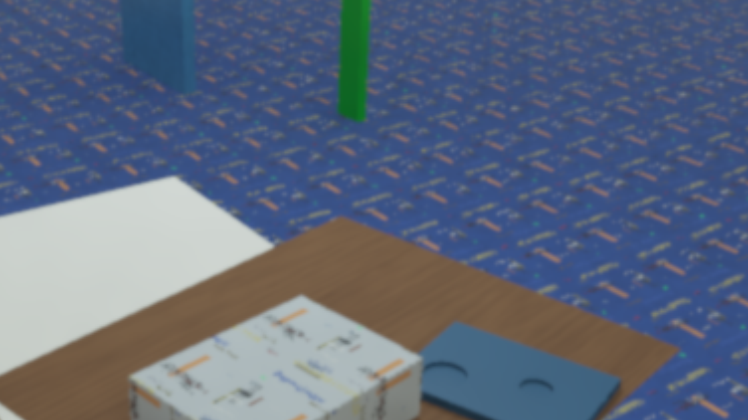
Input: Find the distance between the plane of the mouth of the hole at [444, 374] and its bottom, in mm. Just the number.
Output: 4
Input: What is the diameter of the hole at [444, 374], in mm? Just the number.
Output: 40
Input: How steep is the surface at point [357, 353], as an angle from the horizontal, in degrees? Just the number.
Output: 0
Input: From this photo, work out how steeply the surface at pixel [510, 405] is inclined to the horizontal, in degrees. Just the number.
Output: 0
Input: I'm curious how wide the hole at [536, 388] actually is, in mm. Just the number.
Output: 29
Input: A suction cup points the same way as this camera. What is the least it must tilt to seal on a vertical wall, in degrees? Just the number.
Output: 25
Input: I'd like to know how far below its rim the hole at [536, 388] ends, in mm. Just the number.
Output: 3
